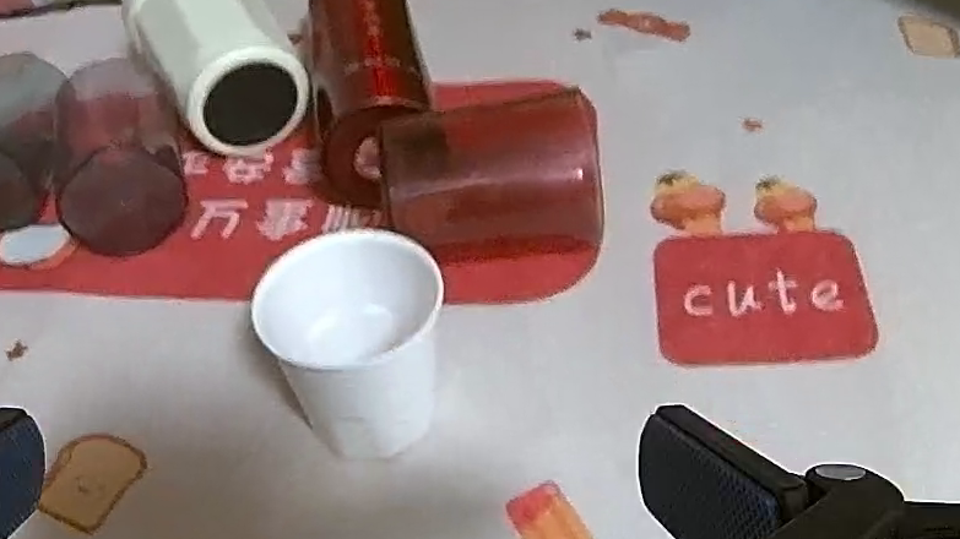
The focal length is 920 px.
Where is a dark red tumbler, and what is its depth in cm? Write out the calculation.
Position in the image: (119, 177)
Opposite edges: (54, 165), (181, 151)
Size in pixels = √((181 − 54)² + (165 − 151)²) = 128 px
Actual size ≈ 6.2 cm
Depth = focal length × actual size ÷ size in pixels = 920 × 6.2 ÷ 128 = 44.6 cm
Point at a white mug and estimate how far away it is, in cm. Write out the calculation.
Position in the image: (215, 66)
Opposite edges: (160, 81), (270, 10)
Size in pixels = √((270 − 160)² + (81 − 10)²) = 131 px
Actual size ≈ 7.1 cm
Depth = focal length × actual size ÷ size in pixels = 920 × 7.1 ÷ 131 = 49.9 cm
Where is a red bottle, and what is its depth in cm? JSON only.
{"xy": [368, 79], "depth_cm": 43.2}
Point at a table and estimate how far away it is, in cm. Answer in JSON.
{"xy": [938, 446], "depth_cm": 27.3}
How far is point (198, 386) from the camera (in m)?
0.372
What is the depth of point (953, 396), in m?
0.288
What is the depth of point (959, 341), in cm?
30.6
